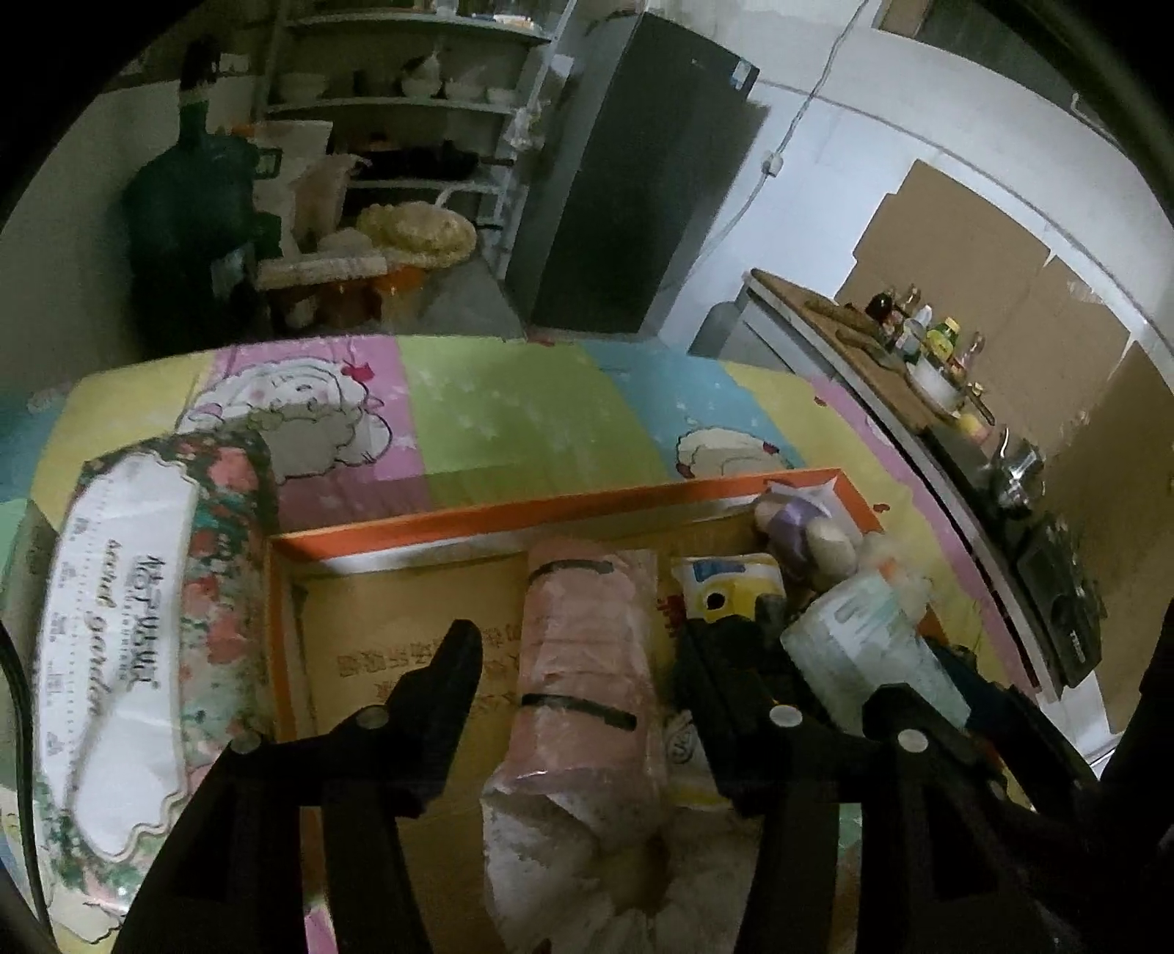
[request] Compared with 9cm, is the pink wrapped roll narrower?
A. No B. Yes
[reply] B.
[request] With the orange-rimmed cardboard box at (x=469, y=517) as the goal, is the required motion of the purple-capped plush toy to the left or to the right in the image?
A. right B. left
[reply] B.
[request] From the camera's view, does the orange-rimmed cardboard box at (x=469, y=517) sit to the right or to the left of the yellow-and-white pack?
A. right B. left
[reply] B.
[request] In the photo, is the pink wrapped roll further right or further left than the purple-capped plush toy?
A. left B. right
[reply] A.
[request] Up or down in the image: which way must the pink wrapped roll move to reach the purple-capped plush toy?
A. down B. up
[reply] B.
[request] If the yellow-and-white pack stays put, does the pink wrapped roll need a nudge closer to the camera or farther from the camera to meet it?
A. closer B. farther
[reply] B.
[request] As seen in the frame, should the pink wrapped roll be carried up or down to reach the orange-rimmed cardboard box at (x=469, y=517)?
A. down B. up
[reply] B.
